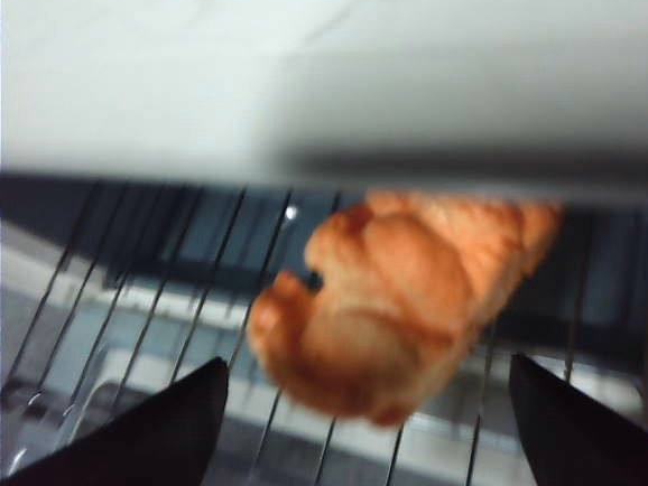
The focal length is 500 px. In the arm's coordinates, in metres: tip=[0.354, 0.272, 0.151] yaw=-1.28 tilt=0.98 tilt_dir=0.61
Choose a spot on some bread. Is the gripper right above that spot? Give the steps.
Bread: at (392, 304)
Going straight down, the gripper lands at: (371, 372)
Offset right in the picture ~ 0.008 m
Offset up in the picture ~ 0.014 m
Picture right, in the arm's axes = (cos(yaw), sin(yaw)) = (cos(-1.28), sin(-1.28)) = (0.287, -0.958)
Picture up, in the arm's axes = (-sin(yaw), cos(yaw)) = (0.958, 0.287)
Move = offset right * picture right + offset up * picture up = 0.008 * (0.287, -0.958) + 0.014 * (0.958, 0.287) = (0.016, -0.004) m
New position = tip + move = (0.354, 0.272) + (0.016, -0.004) = (0.370, 0.268) m
Distance to move = sqrt(0.016**2 + (-0.004)**2) = 0.016 m
Lined up (within 0.02 m)? 0.016 < 0.02, so yes
